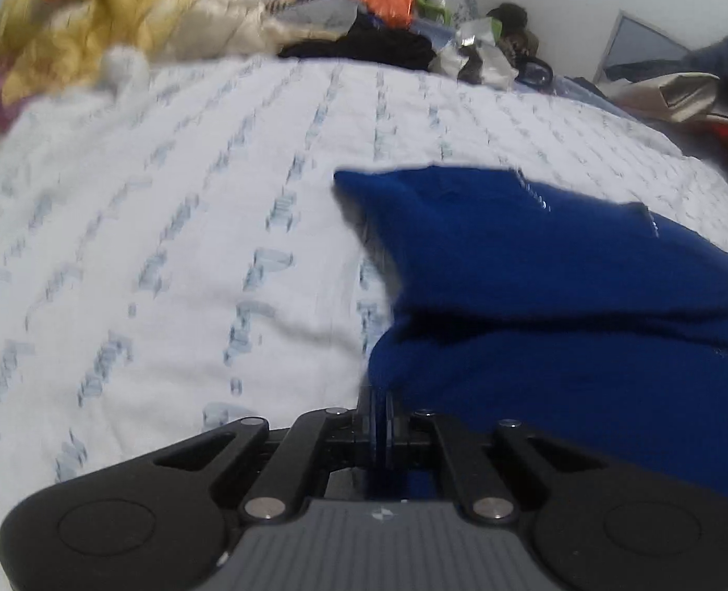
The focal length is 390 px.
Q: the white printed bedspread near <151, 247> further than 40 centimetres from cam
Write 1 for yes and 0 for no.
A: 0
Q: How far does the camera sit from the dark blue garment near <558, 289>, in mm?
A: 223
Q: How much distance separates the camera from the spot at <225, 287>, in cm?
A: 20.4
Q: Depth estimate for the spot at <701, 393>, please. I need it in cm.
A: 19.1
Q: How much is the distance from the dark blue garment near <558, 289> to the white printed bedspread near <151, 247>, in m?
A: 0.256
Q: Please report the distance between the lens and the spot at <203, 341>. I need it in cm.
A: 17.9
